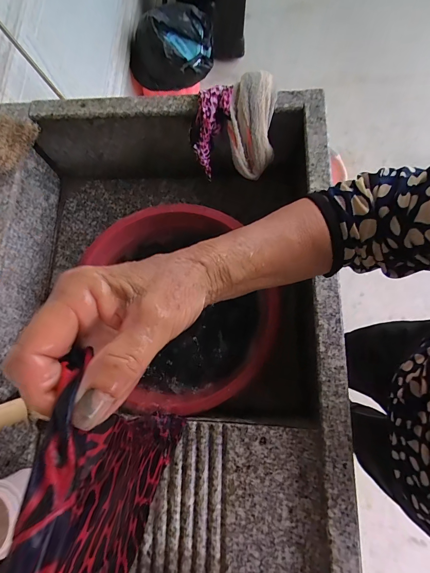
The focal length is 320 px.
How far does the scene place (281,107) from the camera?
555mm

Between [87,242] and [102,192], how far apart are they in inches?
5.00

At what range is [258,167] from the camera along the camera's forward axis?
1.976ft

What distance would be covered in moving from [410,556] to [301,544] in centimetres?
94.5

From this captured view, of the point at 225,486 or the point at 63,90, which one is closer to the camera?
the point at 225,486

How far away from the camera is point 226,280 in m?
0.212

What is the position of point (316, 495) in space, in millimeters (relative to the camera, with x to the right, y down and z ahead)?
(135, 278, 429)

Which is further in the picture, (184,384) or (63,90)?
(63,90)

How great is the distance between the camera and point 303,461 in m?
0.442

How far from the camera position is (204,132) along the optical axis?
0.555 meters

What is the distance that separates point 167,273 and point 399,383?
38.5 centimetres

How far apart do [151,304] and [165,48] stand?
4.318 ft

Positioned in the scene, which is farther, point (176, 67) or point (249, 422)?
point (176, 67)

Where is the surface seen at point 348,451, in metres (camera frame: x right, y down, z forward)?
(0.170, 0.210, 0.411)

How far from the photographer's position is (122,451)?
1.112 feet

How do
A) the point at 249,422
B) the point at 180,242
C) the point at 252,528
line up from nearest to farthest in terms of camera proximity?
the point at 252,528 → the point at 249,422 → the point at 180,242

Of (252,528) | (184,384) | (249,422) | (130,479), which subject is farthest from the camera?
(184,384)

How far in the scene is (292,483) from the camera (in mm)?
438

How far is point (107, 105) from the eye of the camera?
0.572 m

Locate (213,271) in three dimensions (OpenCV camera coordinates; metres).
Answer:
(-0.001, -0.009, 0.202)

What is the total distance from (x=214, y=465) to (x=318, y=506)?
14.7 centimetres

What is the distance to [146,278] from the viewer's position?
16.8cm

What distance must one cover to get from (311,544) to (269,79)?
2.276 feet
